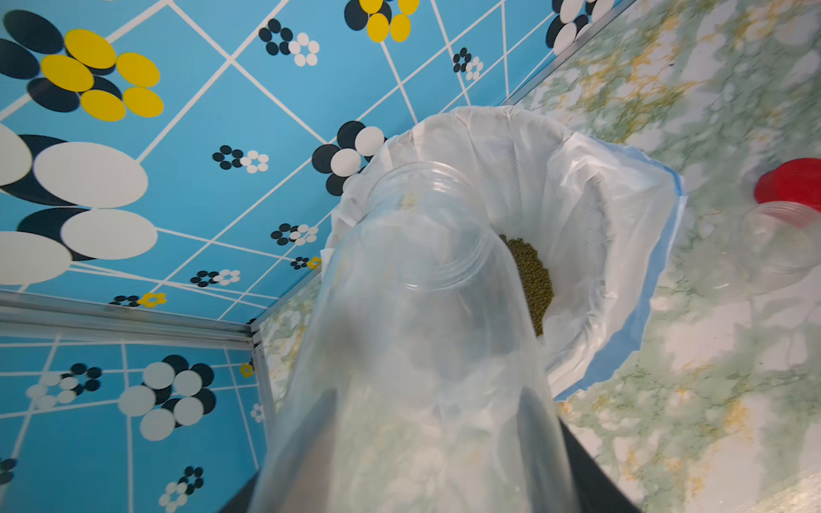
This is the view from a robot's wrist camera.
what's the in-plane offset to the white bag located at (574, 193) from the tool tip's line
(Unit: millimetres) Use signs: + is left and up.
-111, 21
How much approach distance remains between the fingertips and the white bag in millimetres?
142
